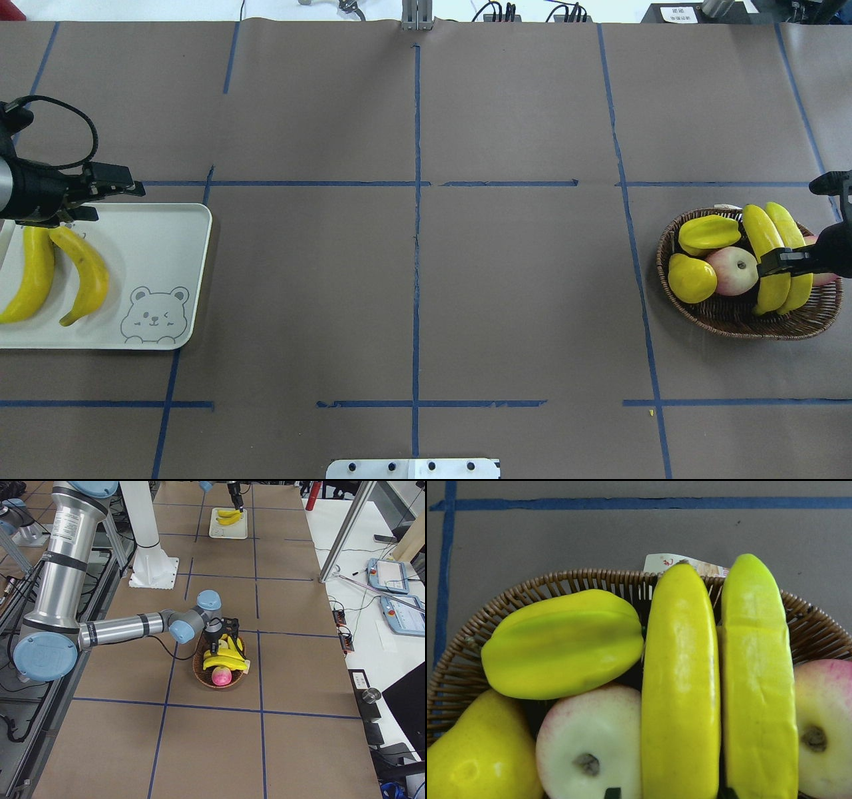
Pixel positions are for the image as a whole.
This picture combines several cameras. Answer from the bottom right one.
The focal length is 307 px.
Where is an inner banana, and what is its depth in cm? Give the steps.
Position in the image: (682, 680)
Edges: (643, 681), (719, 681)
Apparent size = 719 - 643 = 76 px
Actual size ≈ 3.6 cm
Distance from the camera = focal length · actual size / apparent size = 307 · 3.6 / 76 = 14.5 cm
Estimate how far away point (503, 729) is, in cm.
18.2
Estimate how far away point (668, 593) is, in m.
0.16
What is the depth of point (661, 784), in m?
0.14
